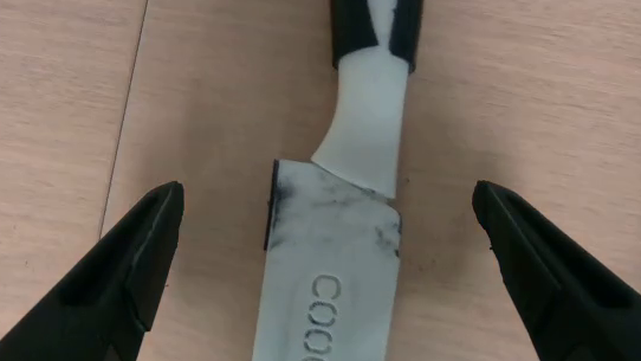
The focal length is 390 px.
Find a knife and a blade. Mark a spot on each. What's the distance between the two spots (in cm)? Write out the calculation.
Knife: at (334, 224), depth ≈ 11.1 cm
Blade: at (331, 266), depth ≈ 11.0 cm
Gap in the image plane ≈ 1.2 cm
Depth gap = 11.1 - 11.0 = 0.1 cm
Total distance = √(gap in the image plane² + depth gap²) = √(1.2² + 0.1²) = 1.2 cm
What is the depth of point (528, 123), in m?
0.14
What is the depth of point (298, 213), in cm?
11.1
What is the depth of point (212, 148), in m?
0.14
